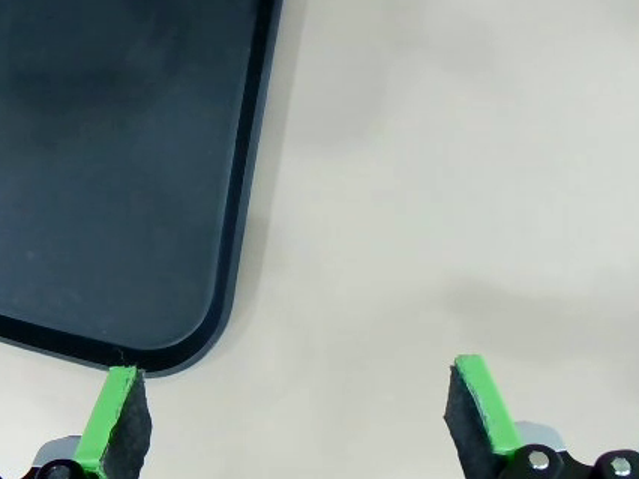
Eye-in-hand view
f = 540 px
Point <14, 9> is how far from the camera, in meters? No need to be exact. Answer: I'd estimate 0.28 m.
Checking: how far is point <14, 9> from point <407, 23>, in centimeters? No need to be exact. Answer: 24 cm or so.
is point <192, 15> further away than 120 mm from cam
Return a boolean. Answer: true
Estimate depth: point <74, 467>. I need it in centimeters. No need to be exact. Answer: Close to 9 cm.
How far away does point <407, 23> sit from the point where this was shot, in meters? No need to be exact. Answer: Close to 0.29 m.
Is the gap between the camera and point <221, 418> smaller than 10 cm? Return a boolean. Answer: false
